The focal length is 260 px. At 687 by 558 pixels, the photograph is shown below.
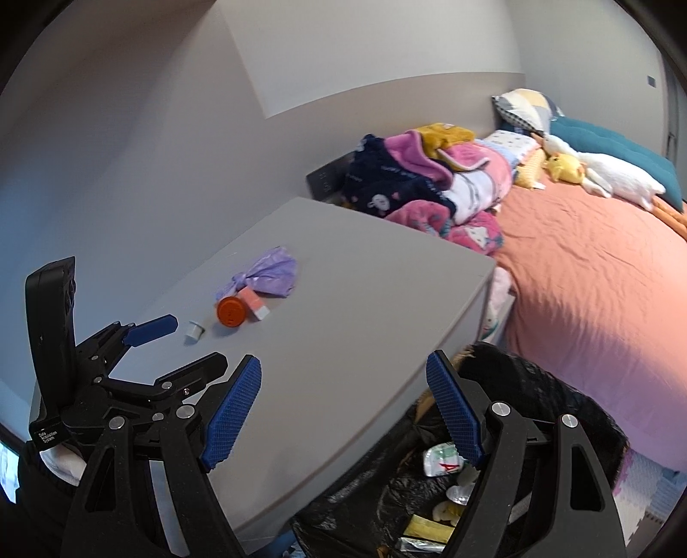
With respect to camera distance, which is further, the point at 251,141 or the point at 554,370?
the point at 554,370

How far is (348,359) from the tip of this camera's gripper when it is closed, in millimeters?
161

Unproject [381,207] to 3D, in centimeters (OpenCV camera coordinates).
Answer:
(8.7, -18.6, 58.3)

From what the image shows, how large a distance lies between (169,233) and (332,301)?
39.9 centimetres

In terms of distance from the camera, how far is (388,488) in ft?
1.277

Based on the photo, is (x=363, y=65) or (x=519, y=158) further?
(x=519, y=158)

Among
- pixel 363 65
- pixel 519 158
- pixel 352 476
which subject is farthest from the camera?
pixel 519 158

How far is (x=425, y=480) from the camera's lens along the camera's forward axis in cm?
38.2

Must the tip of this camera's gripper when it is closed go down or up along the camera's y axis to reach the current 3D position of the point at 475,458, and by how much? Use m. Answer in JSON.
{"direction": "down", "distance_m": 0.017}

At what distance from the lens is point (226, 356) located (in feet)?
1.096

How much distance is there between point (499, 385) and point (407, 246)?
25.7cm

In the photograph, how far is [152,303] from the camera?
0.491 m

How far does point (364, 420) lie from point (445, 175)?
51.9 centimetres

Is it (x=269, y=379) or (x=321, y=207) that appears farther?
(x=321, y=207)

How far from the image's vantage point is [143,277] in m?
0.457

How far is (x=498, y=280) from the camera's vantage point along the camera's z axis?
61.8cm

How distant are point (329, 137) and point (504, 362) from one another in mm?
651

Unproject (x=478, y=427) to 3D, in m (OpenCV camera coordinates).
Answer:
(0.044, 0.045, 0.069)

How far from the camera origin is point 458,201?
61.6cm

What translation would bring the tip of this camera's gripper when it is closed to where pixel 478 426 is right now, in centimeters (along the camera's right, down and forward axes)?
(4.3, 0.8, -6.0)

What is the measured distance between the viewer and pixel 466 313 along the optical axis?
0.972ft

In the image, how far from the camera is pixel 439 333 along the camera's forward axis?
0.900 ft

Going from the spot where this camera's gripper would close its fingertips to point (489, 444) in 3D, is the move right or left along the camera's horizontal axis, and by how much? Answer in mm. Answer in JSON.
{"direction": "right", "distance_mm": 45}

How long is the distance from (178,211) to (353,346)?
0.459 meters

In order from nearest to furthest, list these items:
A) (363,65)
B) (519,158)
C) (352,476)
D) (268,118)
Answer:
(352,476) → (268,118) → (363,65) → (519,158)

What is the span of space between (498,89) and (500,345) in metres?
1.608

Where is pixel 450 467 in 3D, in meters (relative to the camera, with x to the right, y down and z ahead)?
(0.190, 0.319, 0.362)
